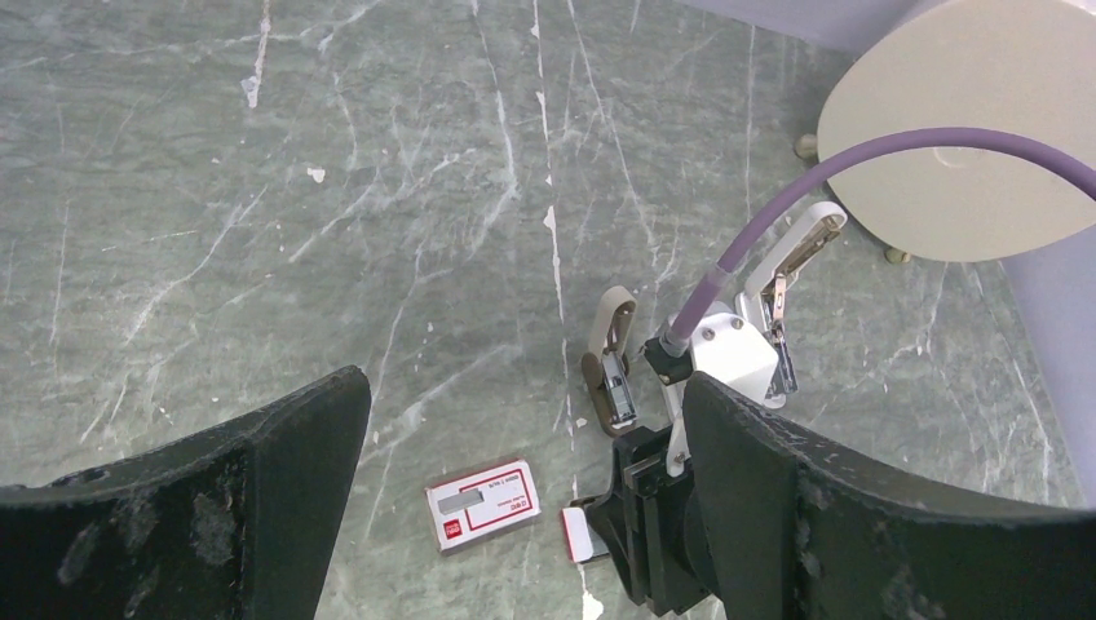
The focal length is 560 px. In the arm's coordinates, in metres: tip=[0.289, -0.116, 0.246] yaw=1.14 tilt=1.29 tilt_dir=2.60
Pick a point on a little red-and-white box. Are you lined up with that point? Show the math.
Little red-and-white box: at (481, 503)
Going straight down, the gripper lands at: (397, 468)
Gap right in the image ≈ 0.053 m
Gap up in the image ≈ -0.019 m
Image right, in the arm's axes = (cos(yaw), sin(yaw)) = (cos(1.14), sin(1.14)) = (0.418, 0.909)
Image up, in the arm's axes = (-sin(yaw), cos(yaw)) = (-0.909, 0.418)
Move = gap right × image right + gap up × image up = 0.053 × (0.418, 0.909) + (-0.019) × (-0.909, 0.418) = (0.039, 0.040) m
New position = tip + move = (0.289, -0.116) + (0.039, 0.040) = (0.328, -0.076) m
Distance to move = √(0.039² + 0.040²) = 0.056 m
Lined up (within 0.02 m)? 0.056 ≥ 0.02, so no
